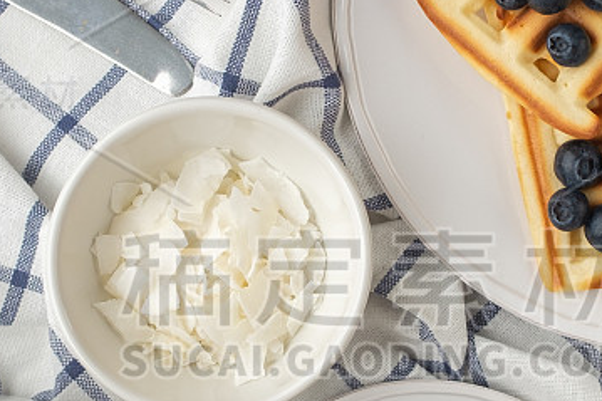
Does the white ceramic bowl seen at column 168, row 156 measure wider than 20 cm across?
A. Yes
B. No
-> B.
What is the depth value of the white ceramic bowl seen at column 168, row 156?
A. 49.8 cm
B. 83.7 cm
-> A.
